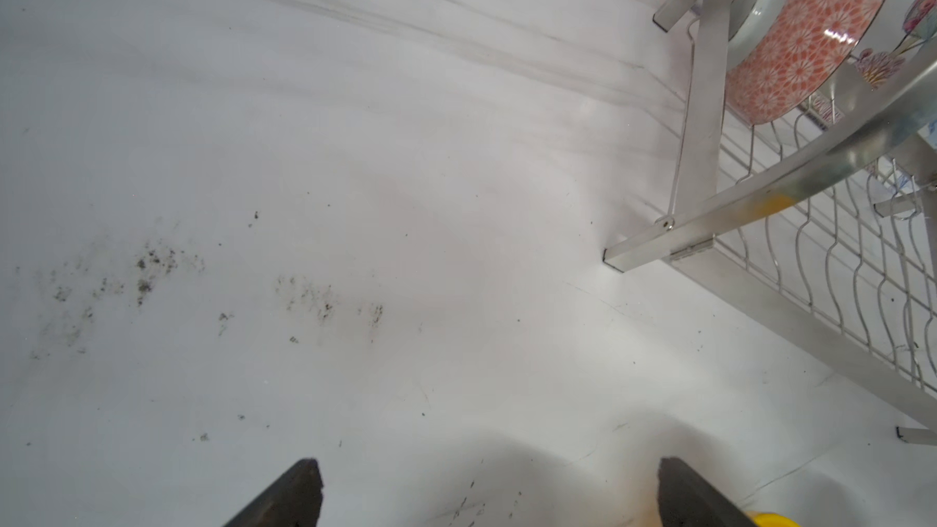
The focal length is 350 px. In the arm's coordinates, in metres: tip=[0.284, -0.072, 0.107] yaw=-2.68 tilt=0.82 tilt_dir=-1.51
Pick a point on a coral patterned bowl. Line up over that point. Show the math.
Coral patterned bowl: pixel (830, 8)
Where the gripper would land: (419, 437)
Gap right in the image ≈ 0.224 m
Gap up in the image ≈ 0.236 m
Image right, in the arm's axes = (cos(yaw), sin(yaw)) = (cos(-2.68), sin(-2.68)) = (-0.895, -0.445)
Image up, in the arm's axes = (-sin(yaw), cos(yaw)) = (0.445, -0.895)
Move = gap right × image right + gap up × image up = 0.224 × (-0.895, -0.445) + 0.236 × (0.445, -0.895) = (-0.095, -0.311) m
Goal = tip + move = (0.284, -0.072) + (-0.095, -0.311) = (0.189, -0.383) m
Distance to move = √((-0.095)² + (-0.311)²) = 0.325 m
Lined up before the move (within 0.02 m)? 0.325 ≥ 0.02, so no
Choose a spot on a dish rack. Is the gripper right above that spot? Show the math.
Dish rack: pixel (796, 191)
Where the gripper would land: (419, 437)
Gap right in the image ≈ 0.141 m
Gap up in the image ≈ 0.102 m
Image right, in the arm's axes = (cos(yaw), sin(yaw)) = (cos(-2.68), sin(-2.68)) = (-0.895, -0.445)
Image up, in the arm's axes = (-sin(yaw), cos(yaw)) = (0.445, -0.895)
Move = gap right × image right + gap up × image up = 0.141 × (-0.895, -0.445) + 0.102 × (0.445, -0.895) = (-0.081, -0.154) m
Goal = tip + move = (0.284, -0.072) + (-0.081, -0.154) = (0.203, -0.226) m
Distance to move = √((-0.081)² + (-0.154)²) = 0.174 m
Lined up (within 0.02 m)? 0.174 ≥ 0.02, so no
